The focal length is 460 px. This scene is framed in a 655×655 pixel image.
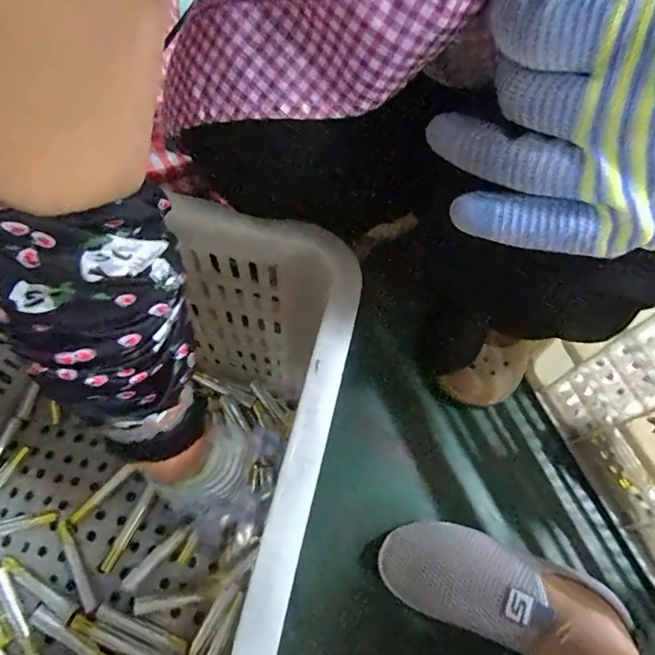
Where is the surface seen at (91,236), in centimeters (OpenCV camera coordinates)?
(-10.0, -3.9, 19.6)

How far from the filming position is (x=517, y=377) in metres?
0.546

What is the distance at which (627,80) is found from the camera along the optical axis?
5.83 inches

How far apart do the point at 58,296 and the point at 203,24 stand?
0.140 meters

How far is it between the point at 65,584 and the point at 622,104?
553mm

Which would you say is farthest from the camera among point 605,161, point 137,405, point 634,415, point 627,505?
point 627,505

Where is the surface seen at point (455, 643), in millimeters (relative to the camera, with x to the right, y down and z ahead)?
(114, 281, 411)

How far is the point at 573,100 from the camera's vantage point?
16.0cm

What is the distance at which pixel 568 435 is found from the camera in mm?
544

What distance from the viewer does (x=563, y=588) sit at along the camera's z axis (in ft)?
1.353

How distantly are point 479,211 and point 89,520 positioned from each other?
0.466 m

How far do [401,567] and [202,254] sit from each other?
0.355m

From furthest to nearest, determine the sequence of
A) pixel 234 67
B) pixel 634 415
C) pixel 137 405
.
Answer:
pixel 634 415 → pixel 137 405 → pixel 234 67

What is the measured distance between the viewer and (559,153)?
16.8cm

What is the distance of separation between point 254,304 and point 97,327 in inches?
5.97

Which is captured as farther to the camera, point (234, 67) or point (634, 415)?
point (634, 415)

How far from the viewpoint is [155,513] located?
1.538ft

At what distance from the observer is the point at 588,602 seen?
402mm

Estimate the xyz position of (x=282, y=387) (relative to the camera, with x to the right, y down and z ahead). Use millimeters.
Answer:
(-51, 68, 526)

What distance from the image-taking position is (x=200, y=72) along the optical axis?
0.219 meters

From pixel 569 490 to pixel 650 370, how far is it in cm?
19.5

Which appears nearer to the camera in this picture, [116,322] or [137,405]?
[116,322]

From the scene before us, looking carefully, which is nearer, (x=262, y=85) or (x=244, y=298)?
(x=262, y=85)
